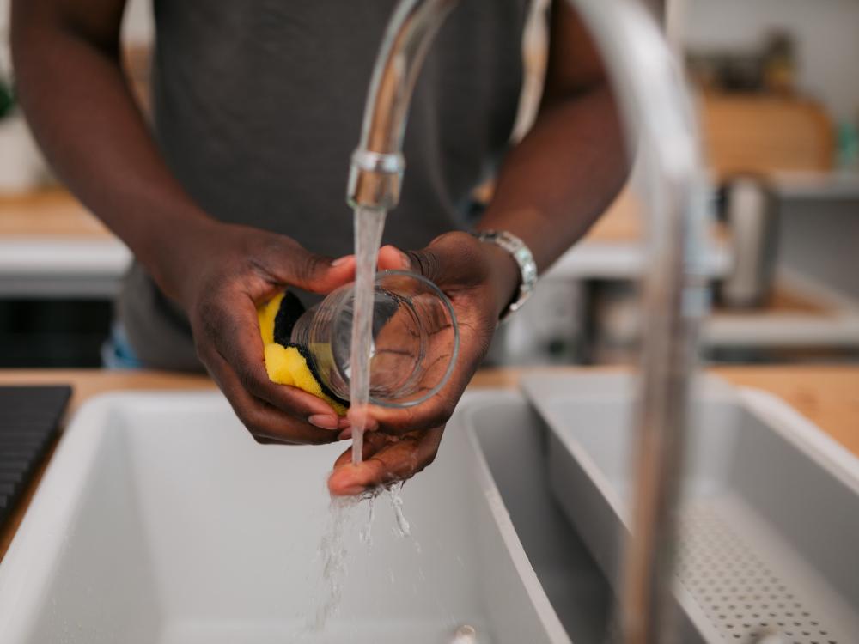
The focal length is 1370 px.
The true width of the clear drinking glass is 7 cm.
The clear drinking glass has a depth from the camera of 74 cm.
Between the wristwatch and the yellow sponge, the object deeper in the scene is the wristwatch.
